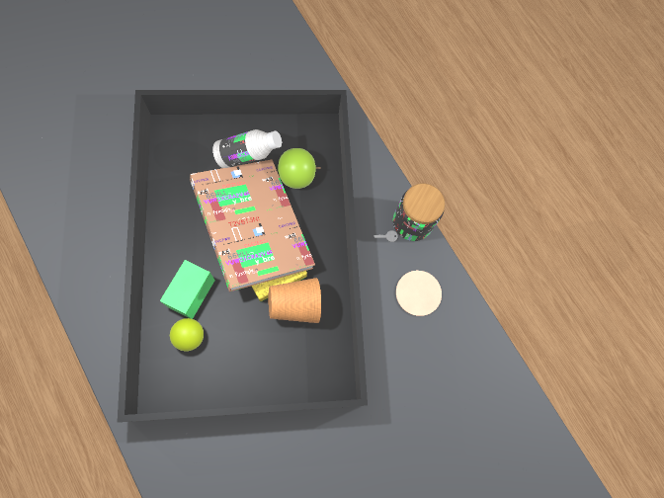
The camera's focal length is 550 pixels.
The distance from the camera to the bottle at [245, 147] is 98.6 centimetres.
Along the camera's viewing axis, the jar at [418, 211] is 97.5 centimetres out.
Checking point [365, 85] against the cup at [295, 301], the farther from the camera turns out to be point [365, 85].
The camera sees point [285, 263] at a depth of 98.4 centimetres.
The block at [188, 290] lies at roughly 95.8 centimetres from the camera.
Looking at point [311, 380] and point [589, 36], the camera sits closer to point [311, 380].
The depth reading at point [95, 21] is 117.5 centimetres.
